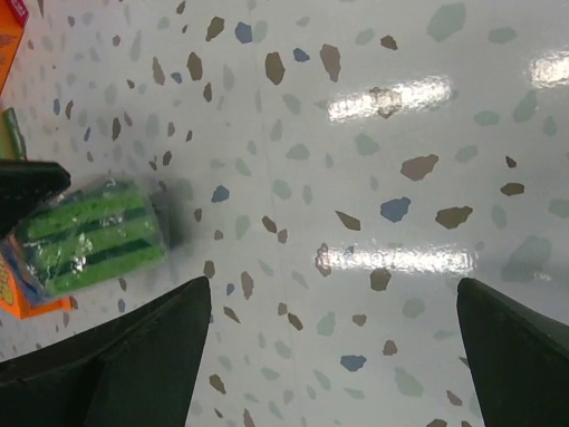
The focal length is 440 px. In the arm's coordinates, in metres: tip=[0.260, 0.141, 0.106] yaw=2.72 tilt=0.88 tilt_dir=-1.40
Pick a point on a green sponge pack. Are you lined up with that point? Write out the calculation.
Green sponge pack: pixel (98, 234)
Going straight down, the gripper lands at: (438, 243)
Error right in the image ≈ -0.199 m
Error up in the image ≈ -0.006 m, after correcting for the viewing angle (in raw pixels, the point is above the landing spot)
Image right, in the arm's axes = (cos(yaw), sin(yaw)) = (cos(2.72), sin(2.72)) = (-0.912, 0.409)
Image up, in the arm's axes = (-sin(yaw), cos(yaw)) = (-0.409, -0.912)
Move = error right × image right + error up × image up = -0.199 × (-0.912, 0.409) + (-0.006) × (-0.409, -0.912) = (0.184, -0.076) m
Target = tip + move = (0.260, 0.141) + (0.184, -0.076) = (0.444, 0.065) m
Length of the move = √(0.184² + (-0.076)²) = 0.199 m
Lined up (within 0.02 m)? 0.199 ≥ 0.02, so no
